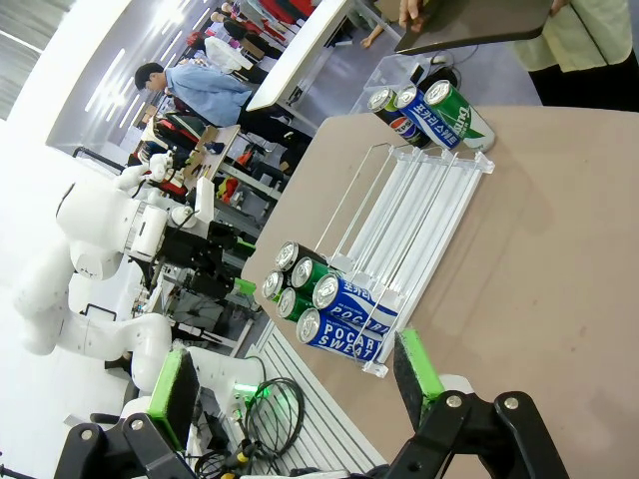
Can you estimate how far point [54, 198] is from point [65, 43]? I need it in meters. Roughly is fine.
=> 1.89
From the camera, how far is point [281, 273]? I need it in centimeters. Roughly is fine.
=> 62
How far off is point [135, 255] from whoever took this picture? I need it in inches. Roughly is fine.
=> 20
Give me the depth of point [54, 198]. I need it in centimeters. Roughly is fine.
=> 323
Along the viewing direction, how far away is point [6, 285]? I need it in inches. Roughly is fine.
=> 106
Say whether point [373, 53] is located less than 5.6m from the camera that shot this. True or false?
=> True.
